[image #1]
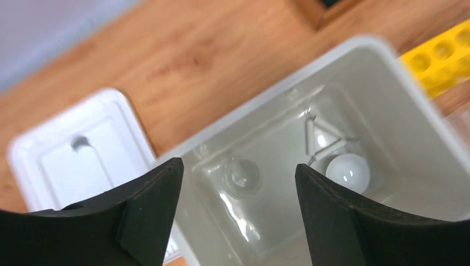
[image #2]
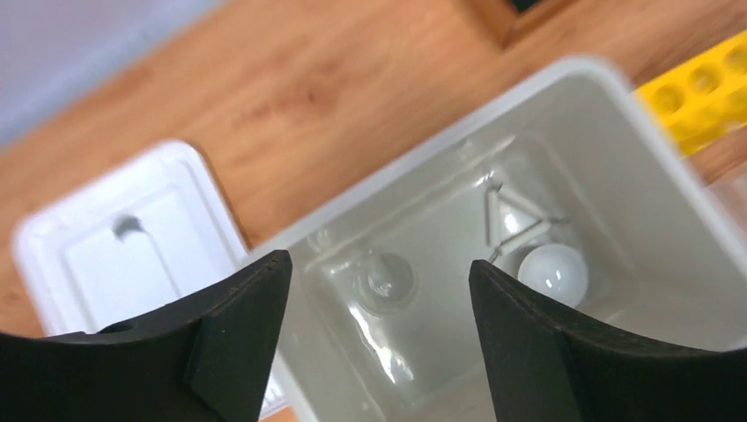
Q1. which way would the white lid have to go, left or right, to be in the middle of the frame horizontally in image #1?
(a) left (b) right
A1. (b)

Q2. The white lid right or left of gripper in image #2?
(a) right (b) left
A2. (b)

